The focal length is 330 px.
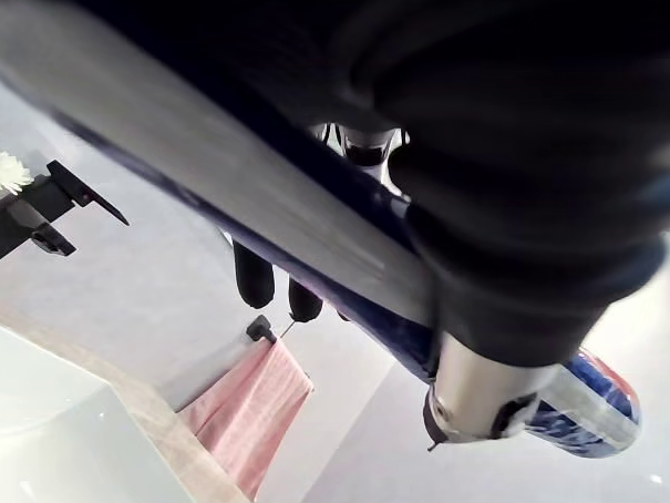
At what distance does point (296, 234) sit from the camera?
0.071m

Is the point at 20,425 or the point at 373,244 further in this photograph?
the point at 20,425

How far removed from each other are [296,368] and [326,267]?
0.901 m

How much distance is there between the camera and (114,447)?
38.6 centimetres

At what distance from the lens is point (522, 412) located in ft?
0.244

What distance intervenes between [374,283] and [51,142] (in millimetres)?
512

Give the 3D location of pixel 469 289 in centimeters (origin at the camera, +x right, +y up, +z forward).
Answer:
(2.5, -0.7, 6.0)

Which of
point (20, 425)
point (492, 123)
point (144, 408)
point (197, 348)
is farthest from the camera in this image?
point (197, 348)

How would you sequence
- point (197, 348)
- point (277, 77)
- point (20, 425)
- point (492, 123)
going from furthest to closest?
1. point (197, 348)
2. point (20, 425)
3. point (277, 77)
4. point (492, 123)

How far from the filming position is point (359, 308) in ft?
0.259

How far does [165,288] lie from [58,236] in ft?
0.908

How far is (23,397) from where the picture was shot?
0.383m

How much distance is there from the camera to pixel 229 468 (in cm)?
83.6

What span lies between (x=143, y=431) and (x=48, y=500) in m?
0.100

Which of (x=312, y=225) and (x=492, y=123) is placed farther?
(x=312, y=225)

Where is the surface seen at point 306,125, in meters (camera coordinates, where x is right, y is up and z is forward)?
(-0.006, 0.028, 0.076)

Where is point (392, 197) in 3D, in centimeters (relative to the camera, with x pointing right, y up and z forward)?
(1.2, 1.1, 6.8)

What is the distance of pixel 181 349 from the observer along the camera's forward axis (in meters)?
0.672

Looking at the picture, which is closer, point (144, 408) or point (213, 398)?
point (144, 408)

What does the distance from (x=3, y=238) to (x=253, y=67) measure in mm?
441

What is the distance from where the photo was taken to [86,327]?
0.524 meters

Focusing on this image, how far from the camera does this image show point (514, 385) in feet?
0.230

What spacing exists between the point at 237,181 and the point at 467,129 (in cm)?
4.2
